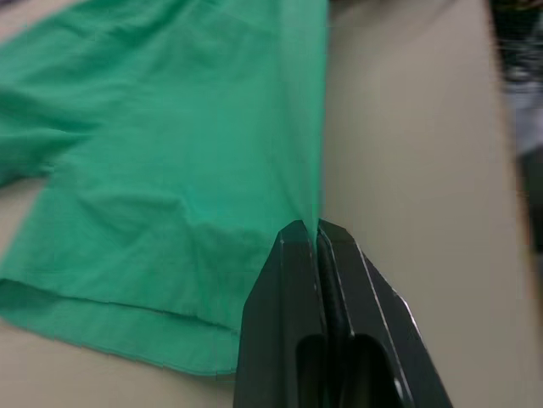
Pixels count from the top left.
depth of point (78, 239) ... 206 mm
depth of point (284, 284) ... 64 mm
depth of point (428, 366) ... 54 mm
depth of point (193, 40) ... 277 mm
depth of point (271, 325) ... 60 mm
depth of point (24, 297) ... 202 mm
